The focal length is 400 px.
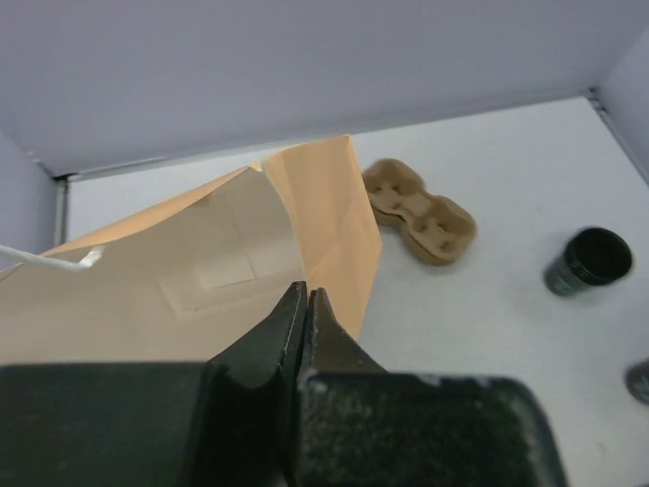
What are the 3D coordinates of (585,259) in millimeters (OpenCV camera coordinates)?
(418, 18, 627)

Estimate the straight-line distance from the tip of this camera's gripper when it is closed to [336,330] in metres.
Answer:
0.052

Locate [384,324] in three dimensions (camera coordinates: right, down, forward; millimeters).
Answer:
(102, 124, 654)

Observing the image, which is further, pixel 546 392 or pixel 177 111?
pixel 177 111

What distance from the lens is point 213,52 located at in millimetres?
619

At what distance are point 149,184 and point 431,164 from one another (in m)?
0.554

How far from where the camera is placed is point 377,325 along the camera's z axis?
2.143 ft

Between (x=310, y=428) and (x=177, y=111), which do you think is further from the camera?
(x=177, y=111)

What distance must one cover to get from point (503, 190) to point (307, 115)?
409 millimetres

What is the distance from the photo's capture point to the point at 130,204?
0.750 meters

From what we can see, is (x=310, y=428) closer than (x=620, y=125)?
Yes

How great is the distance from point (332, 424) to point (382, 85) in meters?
0.806

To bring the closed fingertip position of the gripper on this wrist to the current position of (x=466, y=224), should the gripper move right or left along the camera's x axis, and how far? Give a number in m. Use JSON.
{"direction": "right", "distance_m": 0.245}

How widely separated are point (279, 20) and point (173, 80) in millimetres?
198

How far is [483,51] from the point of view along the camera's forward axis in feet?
2.422

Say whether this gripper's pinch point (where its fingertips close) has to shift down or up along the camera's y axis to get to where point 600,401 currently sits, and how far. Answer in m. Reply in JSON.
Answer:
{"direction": "down", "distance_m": 0.217}

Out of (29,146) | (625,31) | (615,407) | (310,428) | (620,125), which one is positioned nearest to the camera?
(310,428)

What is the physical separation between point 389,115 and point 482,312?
444 millimetres

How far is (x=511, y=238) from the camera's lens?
72.2 cm

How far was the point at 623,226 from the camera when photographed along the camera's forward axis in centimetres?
73.5

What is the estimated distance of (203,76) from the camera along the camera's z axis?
65.5 cm

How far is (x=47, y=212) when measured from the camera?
2.401ft

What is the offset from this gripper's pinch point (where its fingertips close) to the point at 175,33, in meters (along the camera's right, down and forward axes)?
(-0.210, -0.331, 0.430)

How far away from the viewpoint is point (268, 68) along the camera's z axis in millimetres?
670

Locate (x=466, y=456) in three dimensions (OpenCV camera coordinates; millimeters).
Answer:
(11, 15, 29)

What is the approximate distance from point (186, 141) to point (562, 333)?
757mm

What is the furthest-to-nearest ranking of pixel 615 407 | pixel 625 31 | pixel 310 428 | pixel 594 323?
pixel 625 31
pixel 594 323
pixel 615 407
pixel 310 428
